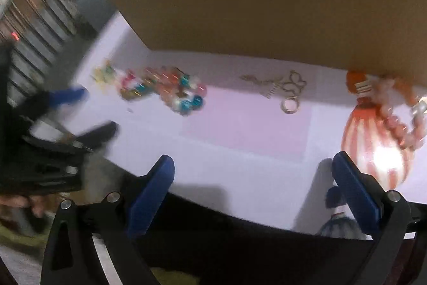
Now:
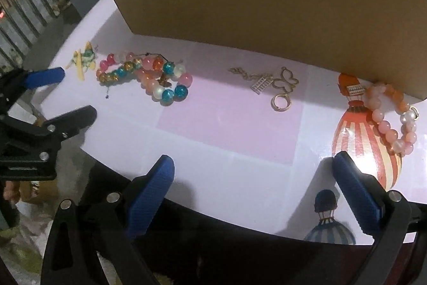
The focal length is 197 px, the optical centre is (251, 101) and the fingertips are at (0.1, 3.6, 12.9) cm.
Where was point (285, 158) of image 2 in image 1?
[296, 156]
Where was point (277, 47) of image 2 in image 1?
[284, 51]
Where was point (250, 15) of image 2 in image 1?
[254, 24]
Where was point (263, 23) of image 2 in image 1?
[268, 31]
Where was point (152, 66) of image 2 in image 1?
[169, 80]
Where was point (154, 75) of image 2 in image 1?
[171, 88]
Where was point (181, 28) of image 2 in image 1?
[193, 41]
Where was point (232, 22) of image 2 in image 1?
[239, 32]
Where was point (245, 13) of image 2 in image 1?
[249, 23]
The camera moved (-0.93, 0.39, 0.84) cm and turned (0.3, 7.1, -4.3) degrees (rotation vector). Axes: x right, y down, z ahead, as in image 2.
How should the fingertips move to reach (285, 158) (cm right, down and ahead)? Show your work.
Same point in image 1: (296, 156)
Lens distortion: small
With the camera's turn undone = (296, 156) rotated by (-0.3, -7.1, 4.3) degrees = (267, 158)
Shift in x = 267 - 285 = -18 px
Pixels from centre = 267 - 251 = 16 px
Depth = (focal length * move right - pixels from centre * move ahead) / shift = (197 * (-0.93) - 16 * 0.84) / (-18) = (-183.21 - 13.44) / (-18) = -196.65 / (-18) = 10.9 cm
Right of the camera = (x - centre x) * depth / focal length = (285 - 251) * 10.9 / 197 = 1.9 cm
Down from the camera = (y - centre y) * depth / focal length = (158 - 101) * 10.9 / 197 = 3.2 cm
Offset = (right, down, depth) - fingertips = (1.9, 3.2, 10.9) - (0.1, 3.6, 12.9) = (1.8, -0.4, -2.0) cm
Would the fingertips close on that exact spot? yes
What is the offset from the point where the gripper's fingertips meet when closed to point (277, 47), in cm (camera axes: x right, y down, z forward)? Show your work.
Same point in image 1: (284, 51)
Lens distortion: small
With the camera's turn undone = (284, 51) rotated by (-0.3, -7.1, 4.3) degrees = (263, 54)
Shift in x = 263 - 277 = -14 px
Pixels from centre = 263 - 251 = 12 px
Depth = (focal length * move right - pixels from centre * move ahead) / shift = (197 * (-0.93) - 12 * 0.84) / (-14) = (-183.21 - 10.08) / (-14) = -193.29 / (-14) = 13.8 cm
Right of the camera = (x - centre x) * depth / focal length = (277 - 251) * 13.8 / 197 = 1.8 cm
Down from the camera = (y - centre y) * depth / focal length = (47 - 101) * 13.8 / 197 = -3.8 cm
Offset = (right, down, depth) - fingertips = (1.8, -3.8, 13.8) - (0.1, 3.6, 12.9) = (1.7, -7.4, 0.9) cm
Would the fingertips close on that exact spot? no
